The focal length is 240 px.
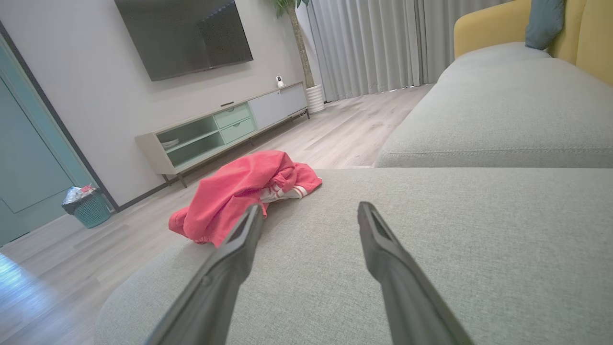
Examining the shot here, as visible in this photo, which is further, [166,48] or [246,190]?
[166,48]

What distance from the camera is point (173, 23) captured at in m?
2.054

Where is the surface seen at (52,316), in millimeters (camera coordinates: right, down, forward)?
(-1093, 541, 945)

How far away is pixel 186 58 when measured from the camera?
85.36 inches

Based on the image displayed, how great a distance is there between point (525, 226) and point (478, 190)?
0.084m

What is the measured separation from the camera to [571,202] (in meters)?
0.231

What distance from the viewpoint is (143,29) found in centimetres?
187.5

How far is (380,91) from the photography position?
3.589m

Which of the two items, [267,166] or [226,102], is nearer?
[267,166]

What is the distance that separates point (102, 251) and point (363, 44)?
384.2 cm

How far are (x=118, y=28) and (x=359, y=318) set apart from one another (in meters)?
2.662

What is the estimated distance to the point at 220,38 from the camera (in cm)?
242.6

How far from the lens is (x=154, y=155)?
6.389ft

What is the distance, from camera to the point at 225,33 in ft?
8.089

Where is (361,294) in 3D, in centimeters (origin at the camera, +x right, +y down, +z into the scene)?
(5.0, 9.4, 21.5)

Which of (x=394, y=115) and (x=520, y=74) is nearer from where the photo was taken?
(x=520, y=74)

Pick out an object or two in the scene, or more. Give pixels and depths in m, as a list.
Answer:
- garment (239, 191): 0.333 m

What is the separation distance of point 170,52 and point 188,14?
0.443 meters
